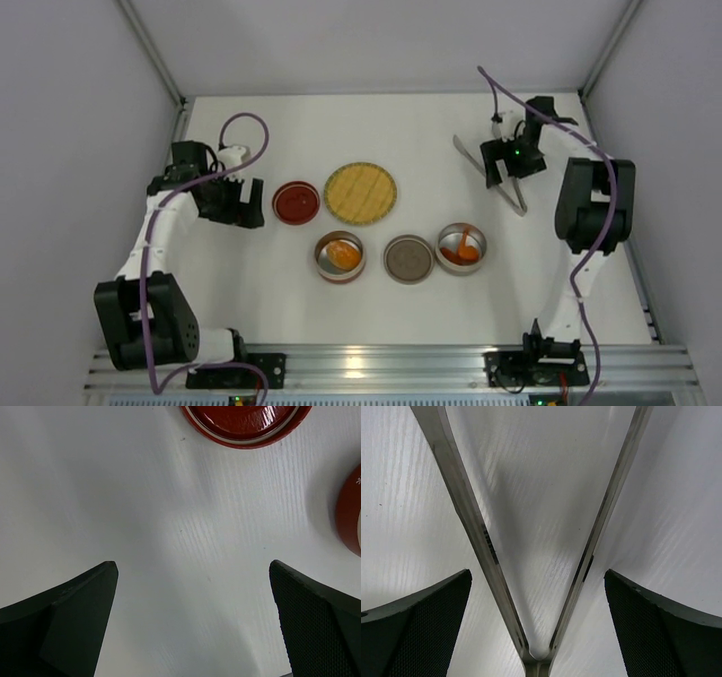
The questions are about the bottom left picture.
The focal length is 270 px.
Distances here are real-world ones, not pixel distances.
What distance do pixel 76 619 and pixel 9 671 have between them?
34 mm

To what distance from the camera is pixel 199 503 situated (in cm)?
24.1

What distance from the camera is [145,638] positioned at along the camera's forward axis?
0.288 meters

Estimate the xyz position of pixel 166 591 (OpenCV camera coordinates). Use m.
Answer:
(-0.014, 0.050, 0.270)

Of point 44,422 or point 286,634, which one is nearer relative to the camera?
point 286,634

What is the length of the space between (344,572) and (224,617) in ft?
0.462

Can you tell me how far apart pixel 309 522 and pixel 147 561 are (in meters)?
0.164

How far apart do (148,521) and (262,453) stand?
0.388ft

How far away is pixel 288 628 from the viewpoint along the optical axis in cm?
12.0

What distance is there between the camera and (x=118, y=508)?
0.772ft

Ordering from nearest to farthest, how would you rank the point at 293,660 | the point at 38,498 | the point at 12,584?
the point at 293,660
the point at 38,498
the point at 12,584

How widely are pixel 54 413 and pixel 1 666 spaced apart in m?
0.196

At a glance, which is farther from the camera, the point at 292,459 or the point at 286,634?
the point at 292,459

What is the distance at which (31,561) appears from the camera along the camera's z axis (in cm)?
24.5

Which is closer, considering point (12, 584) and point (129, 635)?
point (12, 584)

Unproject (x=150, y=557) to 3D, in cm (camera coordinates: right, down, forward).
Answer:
(-2.9, 1.5, 25.5)

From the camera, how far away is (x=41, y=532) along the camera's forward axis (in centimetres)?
23.7

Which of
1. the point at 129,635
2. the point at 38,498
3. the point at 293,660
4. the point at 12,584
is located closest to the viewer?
the point at 293,660

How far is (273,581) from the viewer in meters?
0.142

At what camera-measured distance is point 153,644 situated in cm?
29.2

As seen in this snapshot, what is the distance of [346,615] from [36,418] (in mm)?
236

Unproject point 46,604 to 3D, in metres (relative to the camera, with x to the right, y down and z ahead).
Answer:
(-0.044, 0.020, 0.088)

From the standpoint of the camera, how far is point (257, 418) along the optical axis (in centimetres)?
21.1
